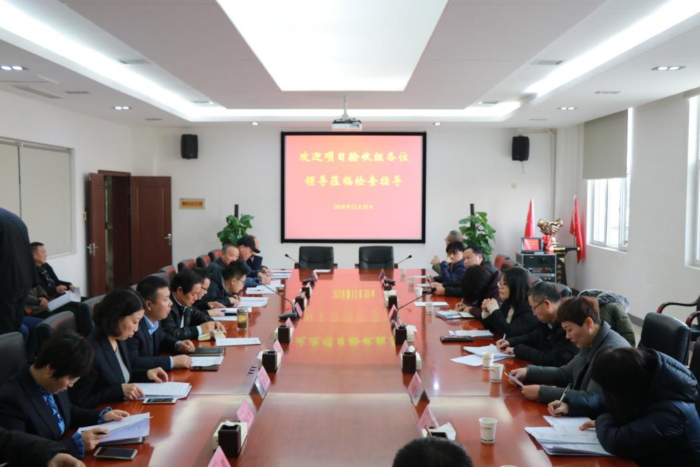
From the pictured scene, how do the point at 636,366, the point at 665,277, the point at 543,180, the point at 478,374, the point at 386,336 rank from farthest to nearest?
1. the point at 543,180
2. the point at 665,277
3. the point at 386,336
4. the point at 478,374
5. the point at 636,366

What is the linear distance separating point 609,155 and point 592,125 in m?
0.81

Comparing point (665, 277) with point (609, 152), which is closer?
point (665, 277)

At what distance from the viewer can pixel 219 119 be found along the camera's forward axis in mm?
9312

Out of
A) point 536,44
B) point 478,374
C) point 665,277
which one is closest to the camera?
point 478,374

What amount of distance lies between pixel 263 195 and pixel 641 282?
5.87 m

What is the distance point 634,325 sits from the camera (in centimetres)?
750

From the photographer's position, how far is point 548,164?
1017 centimetres

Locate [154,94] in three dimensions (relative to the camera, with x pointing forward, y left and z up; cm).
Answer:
(799, 258, 184)

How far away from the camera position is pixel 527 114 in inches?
330

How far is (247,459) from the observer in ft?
6.85

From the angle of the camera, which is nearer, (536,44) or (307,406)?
(307,406)

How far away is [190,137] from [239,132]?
80cm

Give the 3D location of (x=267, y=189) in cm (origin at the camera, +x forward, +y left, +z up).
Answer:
(1017, 138, 74)

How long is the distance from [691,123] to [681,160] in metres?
0.40

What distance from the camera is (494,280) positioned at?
4836mm

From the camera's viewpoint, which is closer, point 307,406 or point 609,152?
point 307,406

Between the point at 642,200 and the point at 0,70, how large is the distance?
7128mm

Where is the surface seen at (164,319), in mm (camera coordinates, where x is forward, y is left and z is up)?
(3820, 1172, -543)

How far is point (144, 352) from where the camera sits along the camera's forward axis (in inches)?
129

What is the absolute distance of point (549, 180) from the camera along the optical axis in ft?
33.4

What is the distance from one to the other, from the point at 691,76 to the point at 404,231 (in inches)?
209

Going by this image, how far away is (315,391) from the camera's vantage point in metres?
2.85
